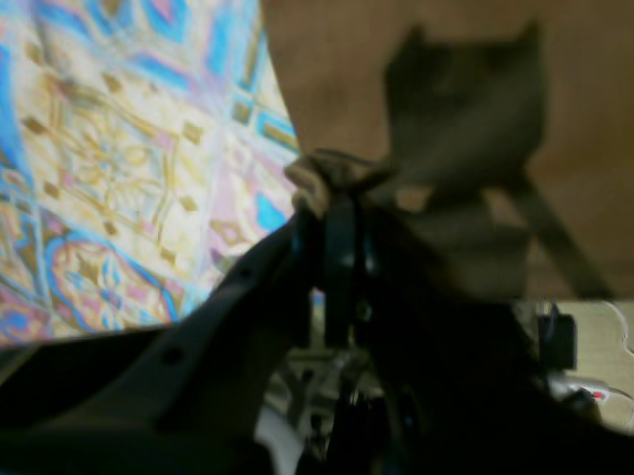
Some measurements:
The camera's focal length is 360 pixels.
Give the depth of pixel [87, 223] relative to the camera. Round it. Approx. 0.19 m.
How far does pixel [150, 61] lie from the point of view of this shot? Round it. Approx. 0.13 m.
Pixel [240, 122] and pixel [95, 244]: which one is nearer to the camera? Pixel [240, 122].
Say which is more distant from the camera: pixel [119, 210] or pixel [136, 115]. Pixel [119, 210].
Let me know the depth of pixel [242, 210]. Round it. Approx. 0.15 m.
